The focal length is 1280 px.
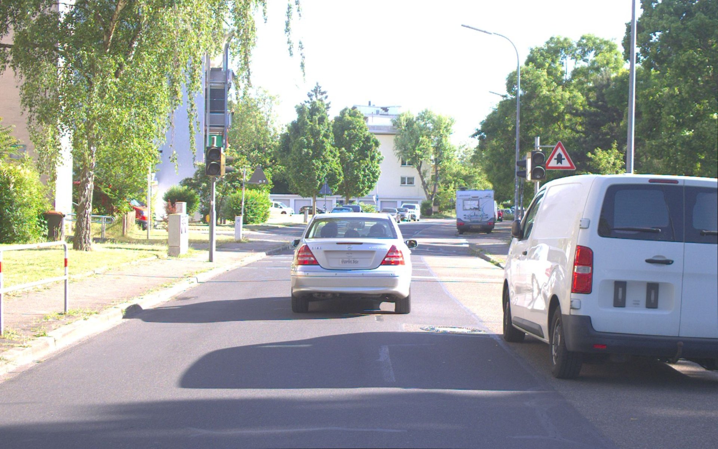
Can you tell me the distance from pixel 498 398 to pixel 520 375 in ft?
4.76

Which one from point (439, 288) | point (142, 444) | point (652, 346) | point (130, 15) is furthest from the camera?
point (130, 15)

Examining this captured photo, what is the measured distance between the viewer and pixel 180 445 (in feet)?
26.8

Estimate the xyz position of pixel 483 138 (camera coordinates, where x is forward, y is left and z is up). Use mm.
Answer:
(77280, -7657, 4863)

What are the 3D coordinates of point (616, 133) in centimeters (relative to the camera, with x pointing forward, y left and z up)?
(6829, -1387, 459)

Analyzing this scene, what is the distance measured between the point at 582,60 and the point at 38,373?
2695 inches

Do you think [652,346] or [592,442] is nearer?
[592,442]

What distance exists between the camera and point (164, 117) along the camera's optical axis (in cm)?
3130

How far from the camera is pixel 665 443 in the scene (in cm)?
859

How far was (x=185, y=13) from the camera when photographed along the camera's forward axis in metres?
27.5

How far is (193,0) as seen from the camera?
27782 millimetres

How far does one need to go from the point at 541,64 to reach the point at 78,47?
47865 mm

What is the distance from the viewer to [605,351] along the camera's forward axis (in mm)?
10995

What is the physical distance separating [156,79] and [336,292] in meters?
16.3

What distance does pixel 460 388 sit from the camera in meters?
10.8

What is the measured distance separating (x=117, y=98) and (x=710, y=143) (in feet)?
77.4

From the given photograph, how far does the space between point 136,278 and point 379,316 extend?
8390 millimetres

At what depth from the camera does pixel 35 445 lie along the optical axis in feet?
26.9

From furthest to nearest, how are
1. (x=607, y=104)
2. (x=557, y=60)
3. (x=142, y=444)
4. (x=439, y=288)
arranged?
(x=557, y=60) > (x=607, y=104) > (x=439, y=288) > (x=142, y=444)

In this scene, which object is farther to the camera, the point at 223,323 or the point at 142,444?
the point at 223,323

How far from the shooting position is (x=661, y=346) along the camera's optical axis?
35.7 feet

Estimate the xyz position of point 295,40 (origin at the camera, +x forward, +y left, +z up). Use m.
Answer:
(30.89, 1.46, 4.31)

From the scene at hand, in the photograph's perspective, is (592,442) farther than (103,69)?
No
